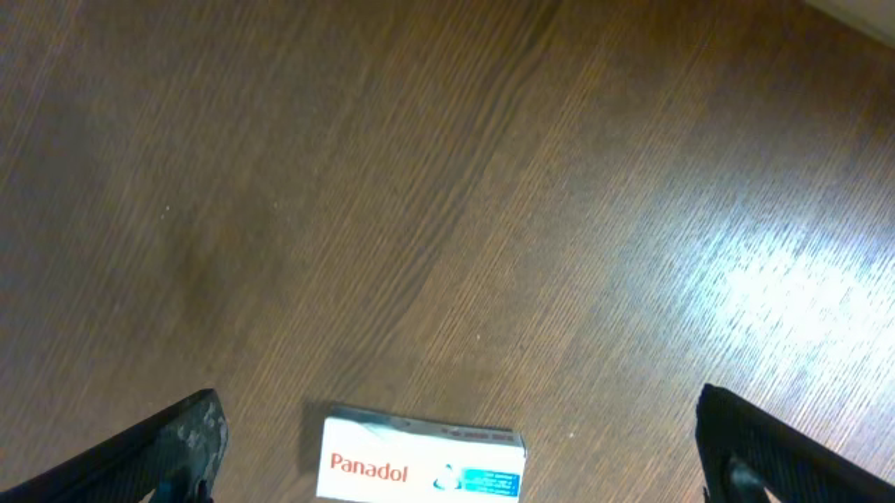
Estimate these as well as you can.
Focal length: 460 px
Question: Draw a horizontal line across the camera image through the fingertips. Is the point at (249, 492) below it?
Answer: yes

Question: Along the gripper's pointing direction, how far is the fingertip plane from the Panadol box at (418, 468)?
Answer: 11.6 cm

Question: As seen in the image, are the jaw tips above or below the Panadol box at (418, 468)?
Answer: above

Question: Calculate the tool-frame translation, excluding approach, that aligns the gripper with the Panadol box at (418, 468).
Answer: 1.5 cm to the left / 15.6 cm down

